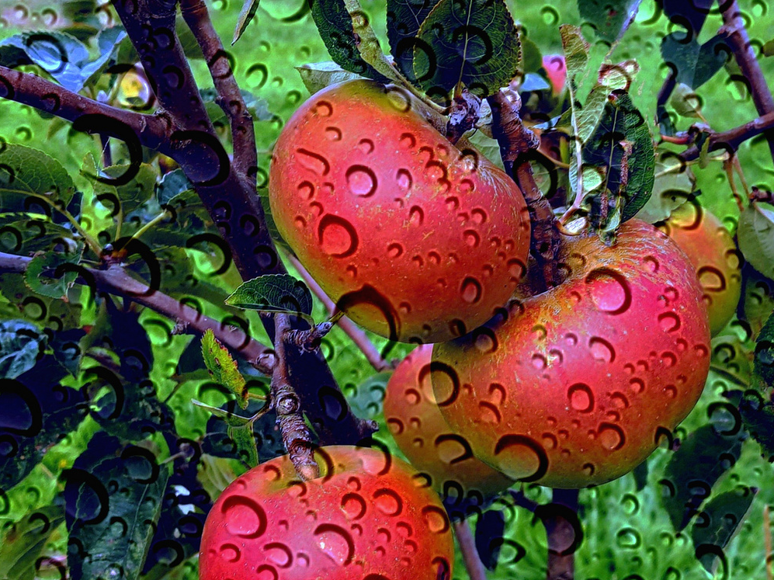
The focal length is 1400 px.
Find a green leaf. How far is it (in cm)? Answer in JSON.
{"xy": [110, 523], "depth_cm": 41.8}
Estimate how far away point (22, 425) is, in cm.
44.0
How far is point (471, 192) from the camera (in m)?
0.331
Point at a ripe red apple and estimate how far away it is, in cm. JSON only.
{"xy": [583, 365], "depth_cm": 34.3}
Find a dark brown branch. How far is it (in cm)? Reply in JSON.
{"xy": [102, 284], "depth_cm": 41.4}
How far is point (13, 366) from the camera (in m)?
0.434
